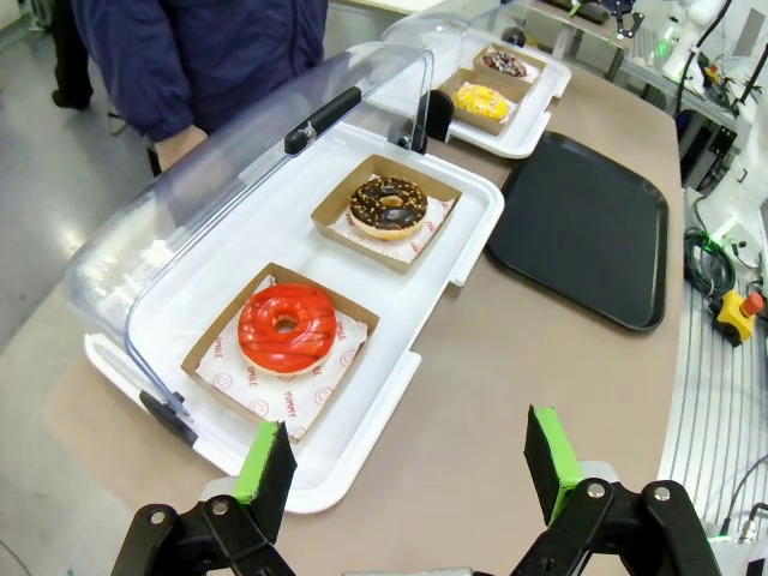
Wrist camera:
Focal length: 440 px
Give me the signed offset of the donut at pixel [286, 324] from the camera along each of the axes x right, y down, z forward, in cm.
(-9.1, 2.8, 39.9)
